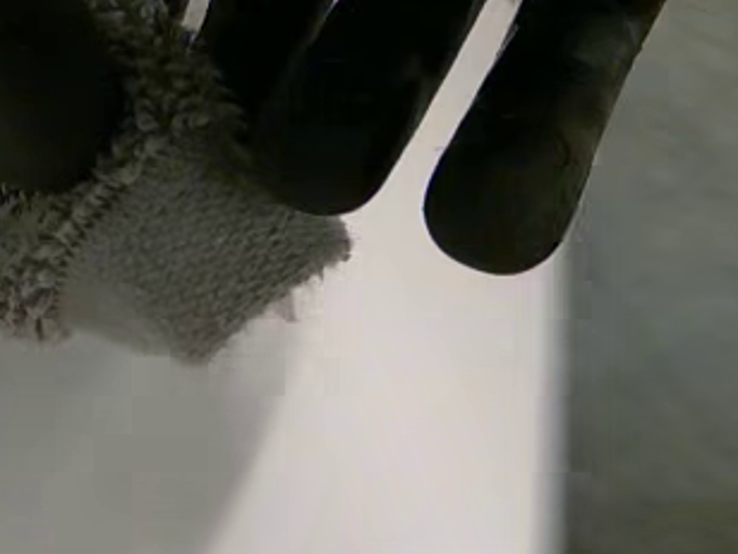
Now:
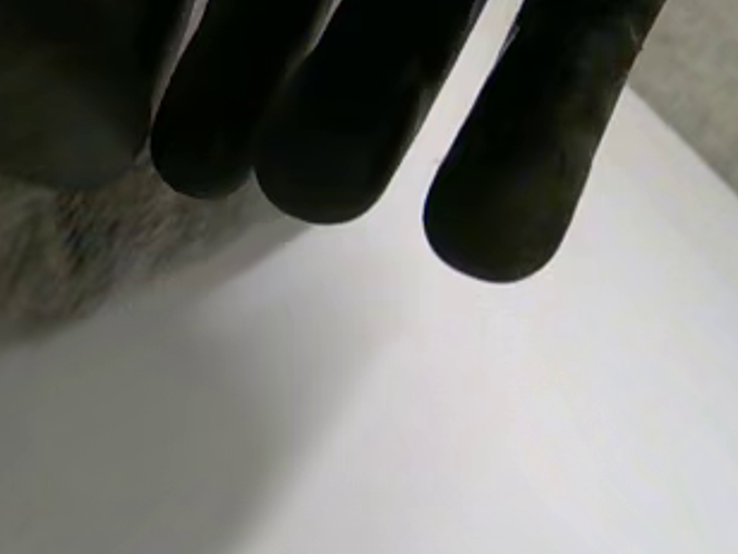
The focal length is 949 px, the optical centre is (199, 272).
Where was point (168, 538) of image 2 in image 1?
out of view
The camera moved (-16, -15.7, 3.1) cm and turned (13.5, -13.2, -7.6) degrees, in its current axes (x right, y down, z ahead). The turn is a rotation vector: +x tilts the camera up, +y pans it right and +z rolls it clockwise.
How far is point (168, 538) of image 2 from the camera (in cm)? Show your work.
Same point in image 1: out of view, so can't triangulate
Depth by eye ≈ 15.6 cm
